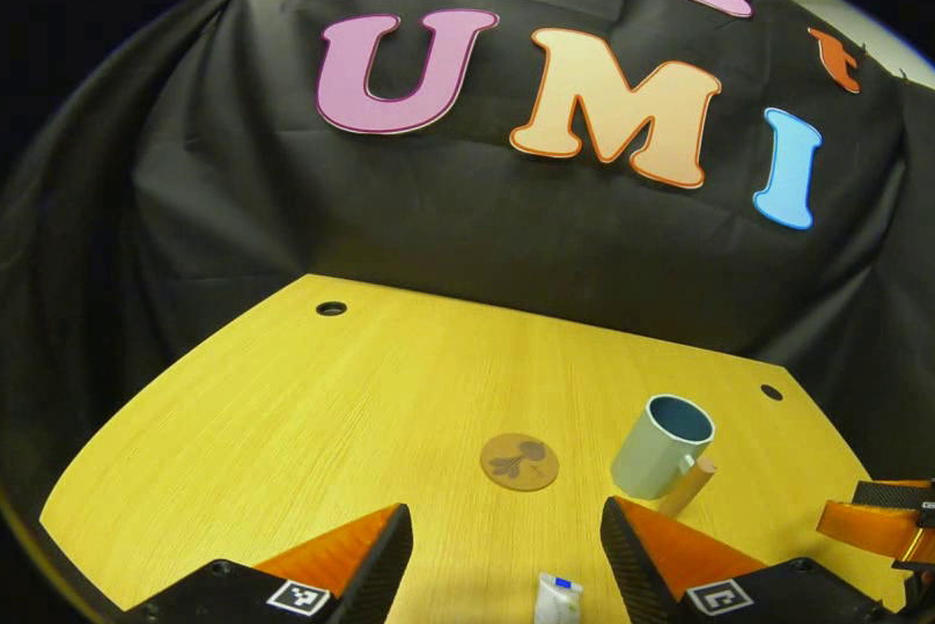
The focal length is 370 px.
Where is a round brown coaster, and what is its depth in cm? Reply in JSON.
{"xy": [517, 460], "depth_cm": 35.8}
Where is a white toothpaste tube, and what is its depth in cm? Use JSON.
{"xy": [559, 596], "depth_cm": 21.5}
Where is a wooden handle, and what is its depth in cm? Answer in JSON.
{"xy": [702, 469], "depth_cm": 25.5}
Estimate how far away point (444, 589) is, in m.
0.223
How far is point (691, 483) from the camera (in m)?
0.264
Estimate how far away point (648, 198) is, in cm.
54.6
